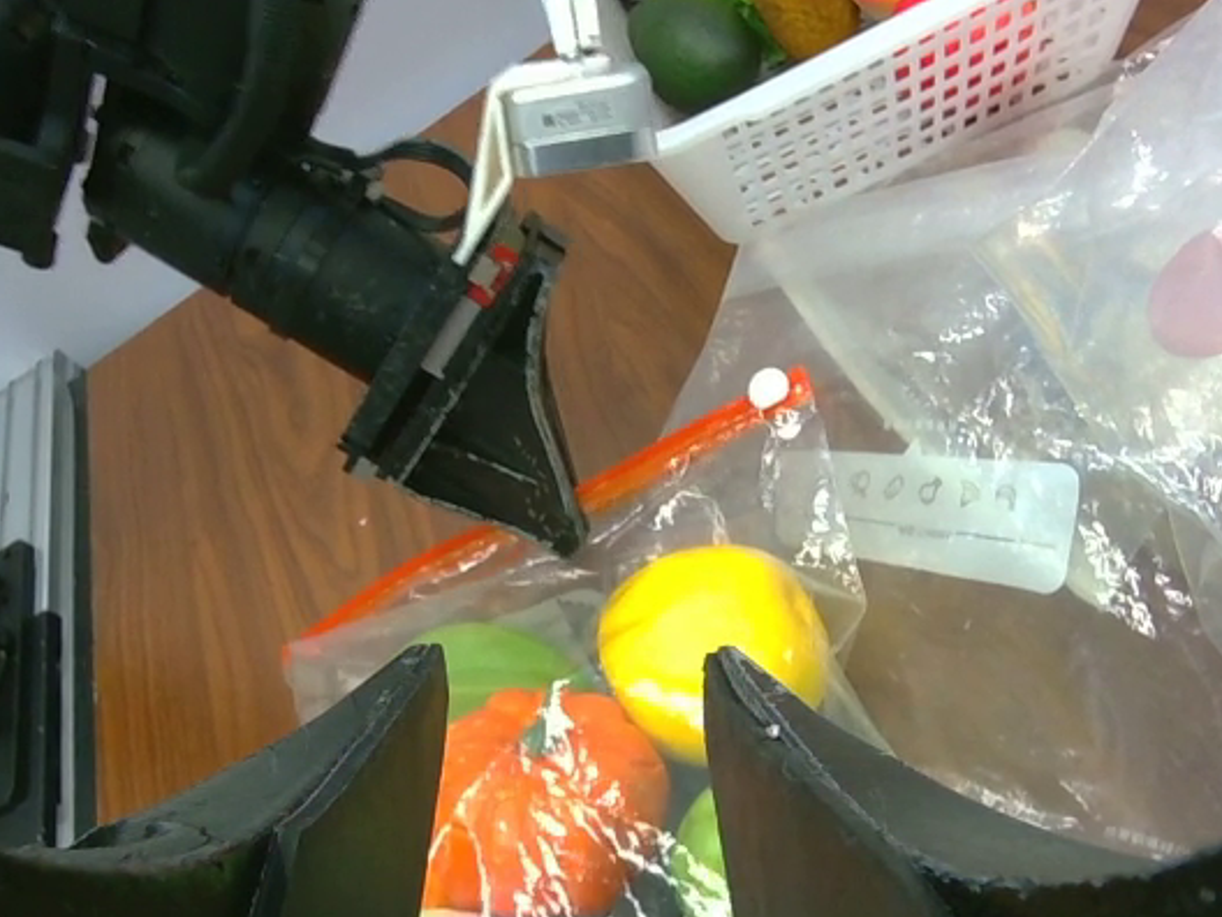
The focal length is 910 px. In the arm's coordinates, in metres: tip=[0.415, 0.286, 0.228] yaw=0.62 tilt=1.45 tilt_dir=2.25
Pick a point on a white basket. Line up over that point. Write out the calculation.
White basket: at (980, 54)
Going straight down, the gripper lands at: (820, 904)
Error right in the picture: about 0.124 m
Error up in the picture: about 0.307 m
Picture right, in the arm's axes = (cos(yaw), sin(yaw)) = (cos(0.62), sin(0.62)) = (0.814, 0.581)
Picture up, in the arm's axes = (-sin(yaw), cos(yaw)) = (-0.581, 0.814)
Move = error right * picture right + error up * picture up = 0.124 * (0.814, 0.581) + 0.307 * (-0.581, 0.814) = (-0.077, 0.322) m
New position = tip + move = (0.415, 0.286) + (-0.077, 0.322) = (0.338, 0.608) m
Length of the move = sqrt((-0.077)^2 + 0.322^2) = 0.331 m
Already lined up (within 0.02 m)? 0.331 >= 0.02, so no
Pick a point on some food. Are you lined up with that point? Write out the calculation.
Food: at (695, 603)
Going straight down, the gripper lands at: (820, 904)
Error right in the picture: about -0.014 m
Error up in the picture: about 0.081 m
Picture right, in the arm's axes = (cos(yaw), sin(yaw)) = (cos(0.62), sin(0.62)) = (0.814, 0.581)
Picture up, in the arm's axes = (-sin(yaw), cos(yaw)) = (-0.581, 0.814)
Move = error right * picture right + error up * picture up = -0.014 * (0.814, 0.581) + 0.081 * (-0.581, 0.814) = (-0.058, 0.058) m
New position = tip + move = (0.415, 0.286) + (-0.058, 0.058) = (0.357, 0.344) m
Length of the move = sqrt((-0.058)^2 + 0.058^2) = 0.082 m
Lined up (within 0.02 m)? 0.082 >= 0.02, so no
